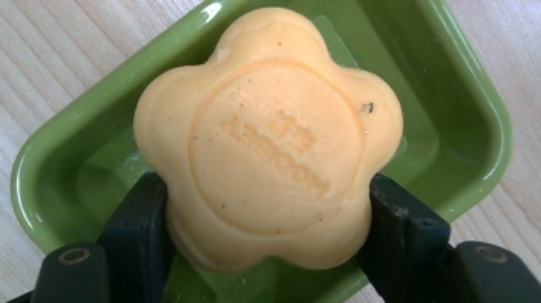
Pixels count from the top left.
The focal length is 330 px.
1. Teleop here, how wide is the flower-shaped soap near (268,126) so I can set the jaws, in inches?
About 2.4 in.
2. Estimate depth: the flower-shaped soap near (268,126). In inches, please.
About 2.6 in.
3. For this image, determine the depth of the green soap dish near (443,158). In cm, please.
About 10.3 cm.
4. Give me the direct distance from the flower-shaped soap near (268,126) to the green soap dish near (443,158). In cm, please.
About 6.9 cm.
